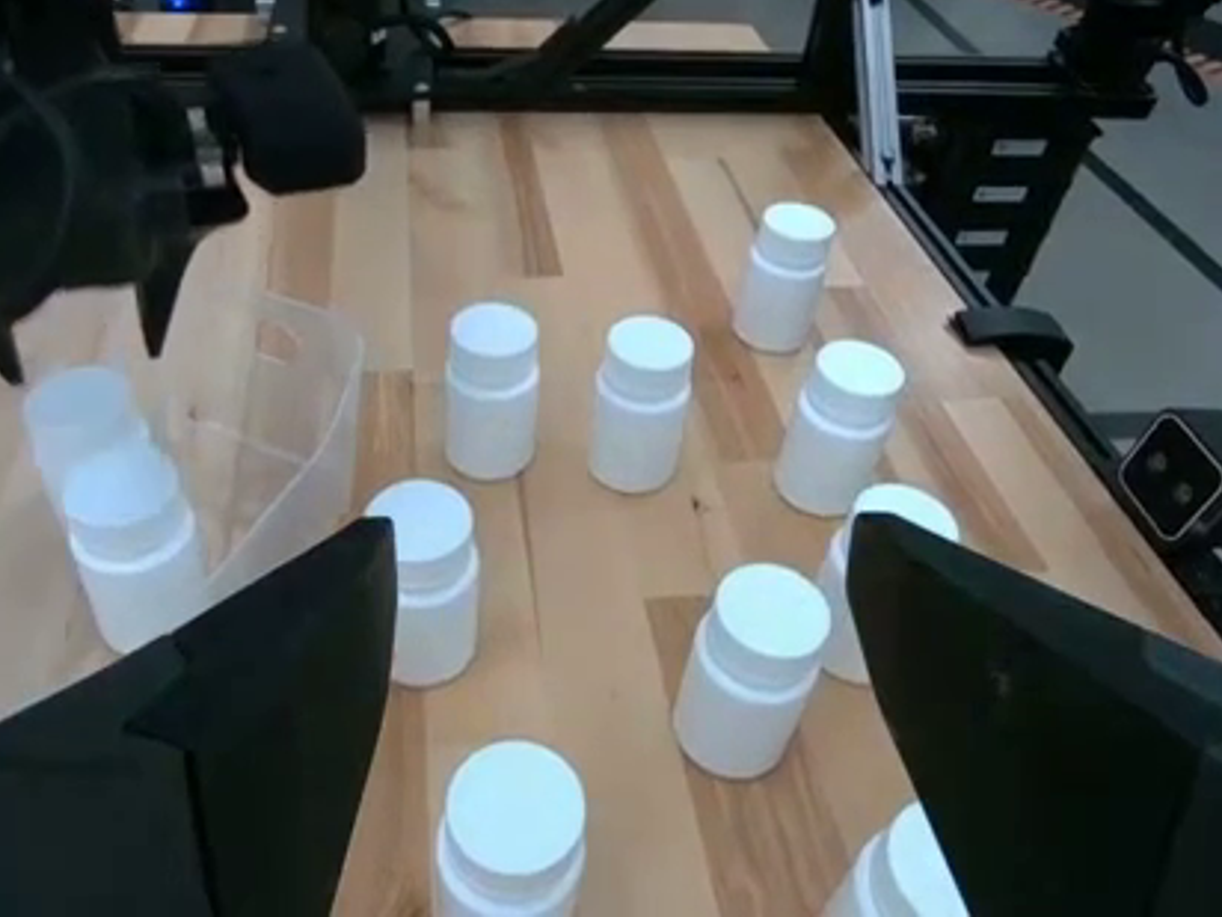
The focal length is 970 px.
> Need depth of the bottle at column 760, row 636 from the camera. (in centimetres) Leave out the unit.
28.8
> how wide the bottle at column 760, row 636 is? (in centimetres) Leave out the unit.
3.8
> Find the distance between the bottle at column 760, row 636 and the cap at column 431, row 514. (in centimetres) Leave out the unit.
11.1
